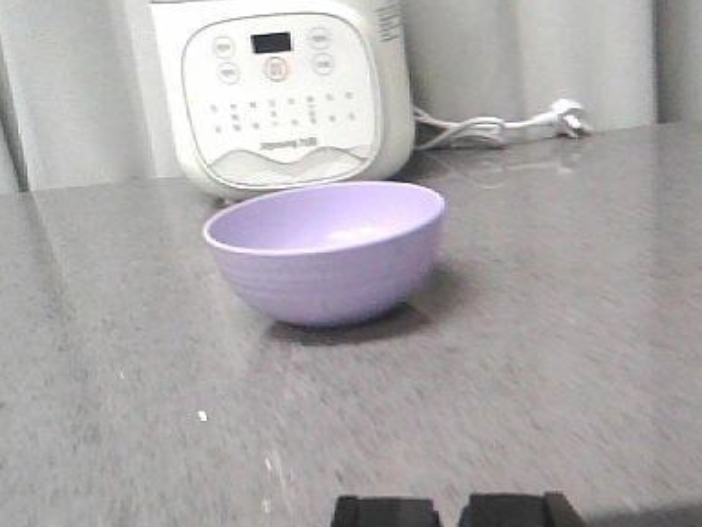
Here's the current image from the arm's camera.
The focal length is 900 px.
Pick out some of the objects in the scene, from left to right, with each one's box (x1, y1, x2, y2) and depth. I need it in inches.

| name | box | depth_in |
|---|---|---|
| purple bowl | [203, 181, 444, 326] | 17.8 |
| white power cord | [413, 99, 592, 150] | 35.3 |

